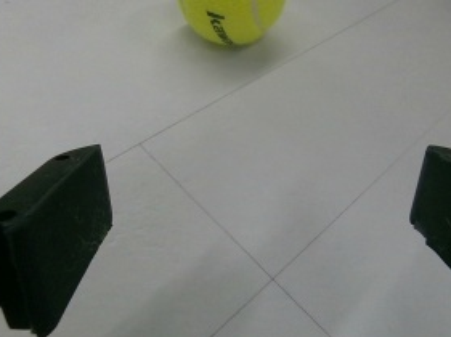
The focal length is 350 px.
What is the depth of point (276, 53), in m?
0.225
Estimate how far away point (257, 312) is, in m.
0.129
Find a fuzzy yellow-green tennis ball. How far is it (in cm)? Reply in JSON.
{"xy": [230, 21], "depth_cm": 19.2}
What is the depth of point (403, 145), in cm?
18.8
